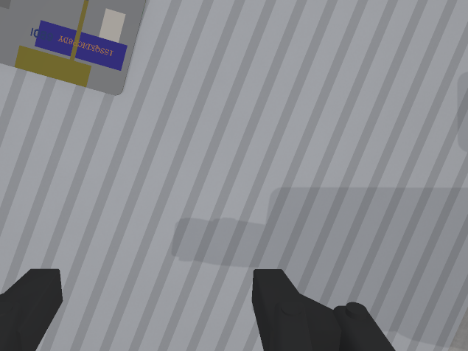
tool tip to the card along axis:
67mm
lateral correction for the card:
left
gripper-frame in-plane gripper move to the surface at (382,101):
right: 92mm / up: 46mm
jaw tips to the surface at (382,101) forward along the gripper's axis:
67mm
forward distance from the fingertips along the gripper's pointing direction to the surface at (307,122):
64mm
